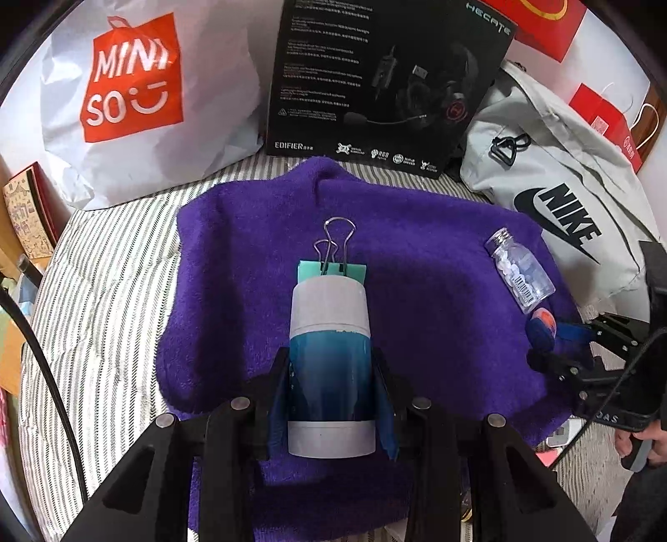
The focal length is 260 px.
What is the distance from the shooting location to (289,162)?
0.773 ft

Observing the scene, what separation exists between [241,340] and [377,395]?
0.082m

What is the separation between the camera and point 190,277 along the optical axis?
0.120 meters

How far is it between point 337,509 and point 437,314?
0.142 meters

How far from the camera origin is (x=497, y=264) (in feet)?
0.670

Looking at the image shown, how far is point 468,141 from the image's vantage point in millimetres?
235

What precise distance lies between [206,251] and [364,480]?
0.506 ft

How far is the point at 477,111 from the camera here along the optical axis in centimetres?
20.2

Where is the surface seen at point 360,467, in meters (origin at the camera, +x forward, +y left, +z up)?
(0.113, -0.016, -0.096)

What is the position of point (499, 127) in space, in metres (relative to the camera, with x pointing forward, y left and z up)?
(0.202, -0.196, 0.188)

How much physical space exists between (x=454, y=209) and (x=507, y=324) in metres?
0.110

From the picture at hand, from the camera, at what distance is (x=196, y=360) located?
10.0 centimetres

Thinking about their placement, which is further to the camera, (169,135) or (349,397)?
(169,135)

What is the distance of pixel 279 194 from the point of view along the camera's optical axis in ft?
0.519

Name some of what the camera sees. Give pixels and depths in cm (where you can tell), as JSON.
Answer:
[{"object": "grey Nike bag", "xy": [555, 200]}, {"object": "striped bedsheet", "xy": [109, 292]}, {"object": "black headset box", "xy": [384, 79], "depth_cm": 16.6}, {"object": "white Miniso bag", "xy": [138, 92]}, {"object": "purple towel", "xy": [438, 300], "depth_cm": 17.7}, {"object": "green binder clip", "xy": [334, 267], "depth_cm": 14.9}]

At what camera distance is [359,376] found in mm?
94

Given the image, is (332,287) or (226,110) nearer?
(332,287)

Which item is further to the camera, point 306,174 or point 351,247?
point 351,247
